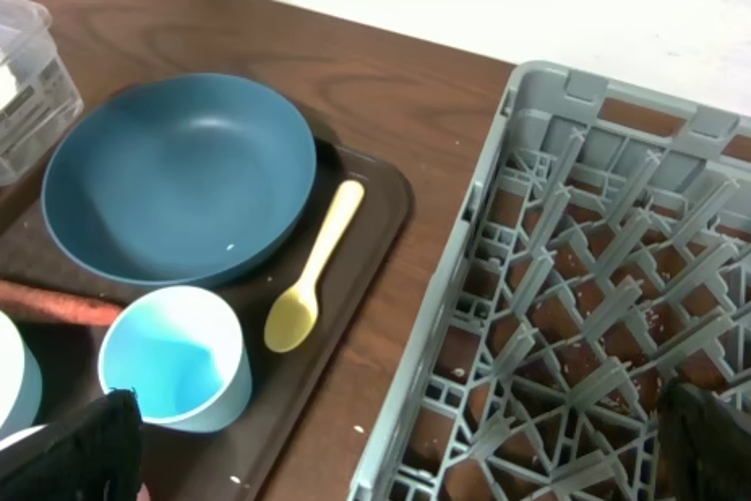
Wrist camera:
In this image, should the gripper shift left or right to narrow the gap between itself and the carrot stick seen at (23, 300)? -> left
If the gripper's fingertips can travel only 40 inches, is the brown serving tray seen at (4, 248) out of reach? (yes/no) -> No.
